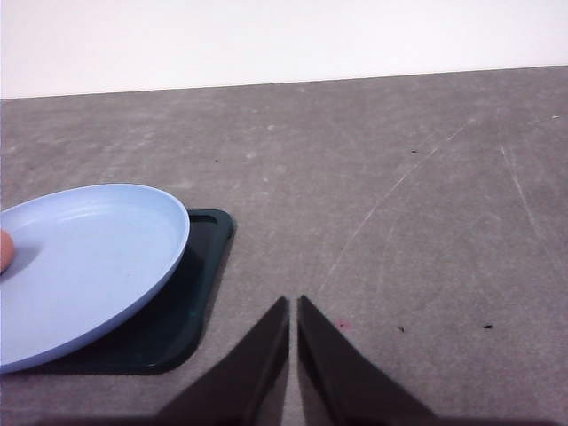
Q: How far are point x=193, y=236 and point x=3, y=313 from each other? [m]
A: 0.141 m
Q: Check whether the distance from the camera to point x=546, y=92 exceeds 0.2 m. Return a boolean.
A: true
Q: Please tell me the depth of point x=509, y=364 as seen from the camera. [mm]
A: 227 mm
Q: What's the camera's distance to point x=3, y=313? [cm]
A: 27.7 cm
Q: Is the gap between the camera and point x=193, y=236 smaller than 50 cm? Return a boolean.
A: true
